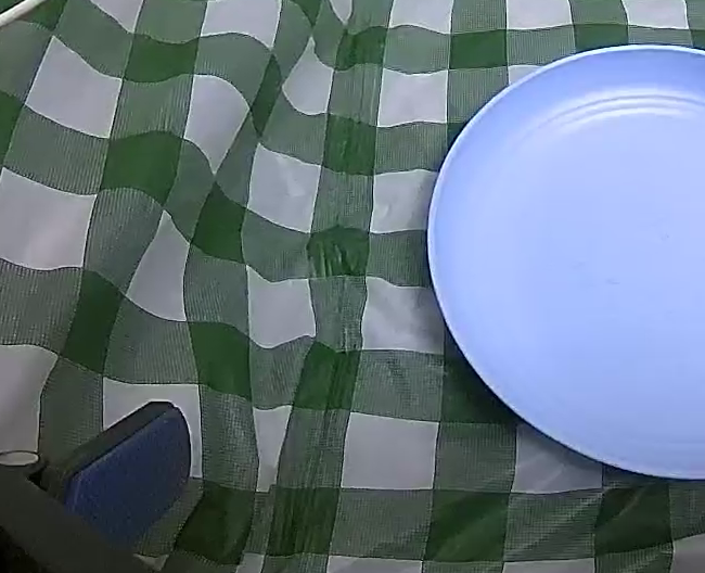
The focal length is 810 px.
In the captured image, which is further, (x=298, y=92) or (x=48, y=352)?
(x=298, y=92)

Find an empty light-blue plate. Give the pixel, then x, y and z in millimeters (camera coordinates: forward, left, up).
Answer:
(668, 256), at (311, -129, 11)

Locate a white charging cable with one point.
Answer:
[20,11]

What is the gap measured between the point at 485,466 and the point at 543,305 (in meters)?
0.070

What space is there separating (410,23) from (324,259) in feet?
0.462

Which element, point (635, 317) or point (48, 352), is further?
point (635, 317)

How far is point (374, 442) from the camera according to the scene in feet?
0.960

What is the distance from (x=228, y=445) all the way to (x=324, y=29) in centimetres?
20.4

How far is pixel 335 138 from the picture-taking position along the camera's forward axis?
360mm

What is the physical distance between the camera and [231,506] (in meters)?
0.261

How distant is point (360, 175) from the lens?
1.168 feet

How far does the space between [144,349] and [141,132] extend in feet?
0.243

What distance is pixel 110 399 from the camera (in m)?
0.244

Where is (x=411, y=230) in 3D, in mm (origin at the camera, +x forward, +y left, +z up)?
(338, -25, 23)

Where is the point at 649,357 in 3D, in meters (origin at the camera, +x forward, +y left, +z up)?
(0.294, -0.113, -0.029)

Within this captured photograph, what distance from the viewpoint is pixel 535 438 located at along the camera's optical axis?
0.924 ft

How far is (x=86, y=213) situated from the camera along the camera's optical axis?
24.3 cm

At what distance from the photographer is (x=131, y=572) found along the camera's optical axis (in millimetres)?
74

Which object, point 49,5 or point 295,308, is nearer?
point 49,5
